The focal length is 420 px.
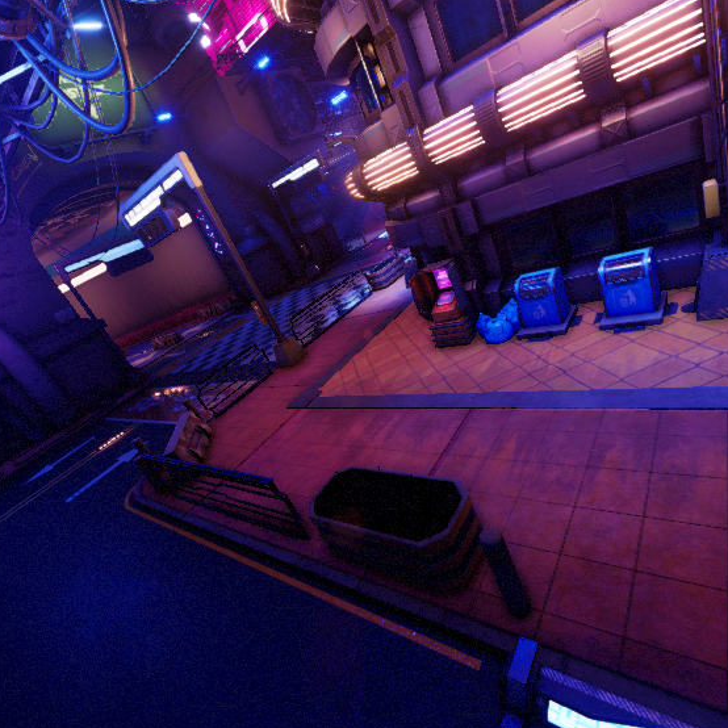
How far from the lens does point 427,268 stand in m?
10.1

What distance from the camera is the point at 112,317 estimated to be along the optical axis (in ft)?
149

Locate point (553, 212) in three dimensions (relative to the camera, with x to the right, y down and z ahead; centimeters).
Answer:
(420, -334, 941)

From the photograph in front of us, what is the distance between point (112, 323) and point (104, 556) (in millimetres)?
43572

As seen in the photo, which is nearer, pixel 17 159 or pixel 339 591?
pixel 339 591

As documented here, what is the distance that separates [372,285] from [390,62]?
1070 cm

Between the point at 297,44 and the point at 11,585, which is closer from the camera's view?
the point at 11,585

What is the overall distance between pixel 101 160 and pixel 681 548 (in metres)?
32.5

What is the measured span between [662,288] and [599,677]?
7.78 m

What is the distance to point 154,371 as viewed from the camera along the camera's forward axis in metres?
26.5

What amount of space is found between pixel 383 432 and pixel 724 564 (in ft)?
17.7

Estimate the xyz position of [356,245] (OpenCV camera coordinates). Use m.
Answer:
(-0.66, -10.79, 38.68)

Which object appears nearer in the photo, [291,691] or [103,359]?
[291,691]

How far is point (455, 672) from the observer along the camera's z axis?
4.13 m

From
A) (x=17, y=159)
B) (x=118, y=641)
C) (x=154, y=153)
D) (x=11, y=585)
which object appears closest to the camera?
(x=118, y=641)

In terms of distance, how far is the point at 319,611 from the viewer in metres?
5.44

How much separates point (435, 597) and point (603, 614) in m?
1.69

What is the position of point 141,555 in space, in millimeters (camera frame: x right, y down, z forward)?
(-4520, 3889, 8420)

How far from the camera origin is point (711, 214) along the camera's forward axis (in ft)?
21.9

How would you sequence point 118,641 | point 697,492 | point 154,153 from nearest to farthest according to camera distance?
1. point 697,492
2. point 118,641
3. point 154,153

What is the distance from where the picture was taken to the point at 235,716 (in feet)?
15.3

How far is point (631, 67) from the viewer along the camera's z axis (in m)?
6.82

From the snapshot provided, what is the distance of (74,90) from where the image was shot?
2414 cm
